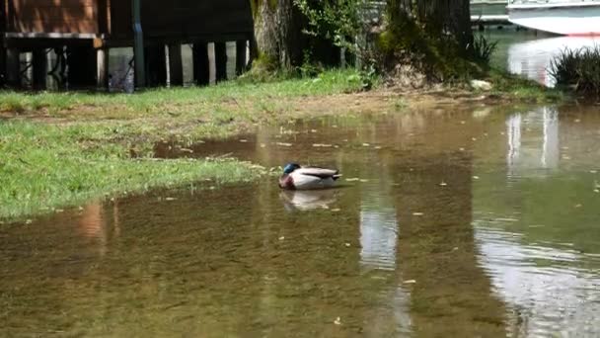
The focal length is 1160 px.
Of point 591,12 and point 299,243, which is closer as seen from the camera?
point 299,243

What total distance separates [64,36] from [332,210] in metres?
15.3

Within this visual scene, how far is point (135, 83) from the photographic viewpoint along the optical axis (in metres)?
22.6

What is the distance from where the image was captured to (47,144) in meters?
12.6

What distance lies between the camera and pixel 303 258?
24.9 ft

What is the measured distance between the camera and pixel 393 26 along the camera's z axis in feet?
61.0

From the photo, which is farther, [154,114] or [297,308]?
[154,114]

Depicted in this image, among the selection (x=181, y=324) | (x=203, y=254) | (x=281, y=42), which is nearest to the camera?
(x=181, y=324)

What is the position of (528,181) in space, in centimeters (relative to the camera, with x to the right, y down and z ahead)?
(201, 11, 1022)

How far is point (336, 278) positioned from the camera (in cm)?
706

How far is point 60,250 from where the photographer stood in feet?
25.9

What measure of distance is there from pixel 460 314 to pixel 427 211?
9.62 feet

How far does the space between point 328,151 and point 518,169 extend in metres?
2.33

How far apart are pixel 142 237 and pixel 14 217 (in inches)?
47.5

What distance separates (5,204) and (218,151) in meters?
3.51

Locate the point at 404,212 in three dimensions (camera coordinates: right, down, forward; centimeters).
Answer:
(81, 34, 906)

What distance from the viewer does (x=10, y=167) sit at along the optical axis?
10.8m

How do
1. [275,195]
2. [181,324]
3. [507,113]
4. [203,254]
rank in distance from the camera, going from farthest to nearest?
[507,113]
[275,195]
[203,254]
[181,324]

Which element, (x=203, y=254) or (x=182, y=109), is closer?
(x=203, y=254)

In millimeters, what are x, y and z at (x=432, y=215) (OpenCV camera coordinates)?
(1020, 360, 8938)

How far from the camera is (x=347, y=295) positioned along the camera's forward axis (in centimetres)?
666

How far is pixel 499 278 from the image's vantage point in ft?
22.9

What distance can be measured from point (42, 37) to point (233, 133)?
11.2 meters
